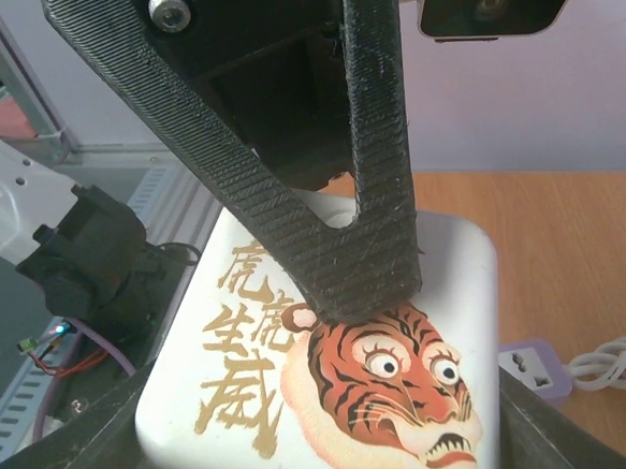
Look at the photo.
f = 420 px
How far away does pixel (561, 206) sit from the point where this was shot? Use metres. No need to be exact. approximately 0.48 metres
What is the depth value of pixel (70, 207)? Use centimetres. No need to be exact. approximately 32 centimetres
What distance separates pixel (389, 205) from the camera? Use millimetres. approximately 70 millimetres
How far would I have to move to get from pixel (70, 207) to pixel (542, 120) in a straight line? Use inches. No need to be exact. approximately 21 inches
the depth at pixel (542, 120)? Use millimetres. approximately 533 millimetres
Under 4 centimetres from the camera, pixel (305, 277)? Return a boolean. false
